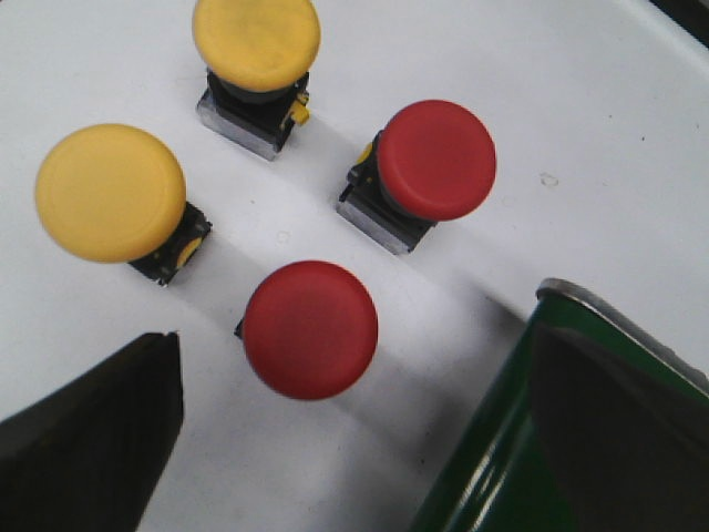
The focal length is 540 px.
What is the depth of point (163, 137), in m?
0.227
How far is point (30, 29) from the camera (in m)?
0.225
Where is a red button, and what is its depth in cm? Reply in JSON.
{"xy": [308, 327], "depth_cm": 15.2}
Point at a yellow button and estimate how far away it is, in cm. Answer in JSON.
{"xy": [109, 193], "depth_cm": 14.8}
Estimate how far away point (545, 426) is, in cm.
10.8
